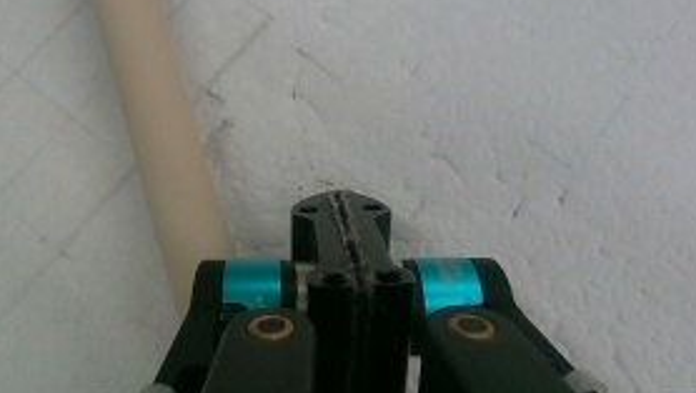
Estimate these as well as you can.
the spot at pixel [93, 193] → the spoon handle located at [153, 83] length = 2.7 cm
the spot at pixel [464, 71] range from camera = 12.5 cm
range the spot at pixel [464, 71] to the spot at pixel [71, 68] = 8.8 cm
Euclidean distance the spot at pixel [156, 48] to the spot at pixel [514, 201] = 8.3 cm
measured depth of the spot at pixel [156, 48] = 11.8 cm
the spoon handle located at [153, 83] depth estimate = 11.4 cm
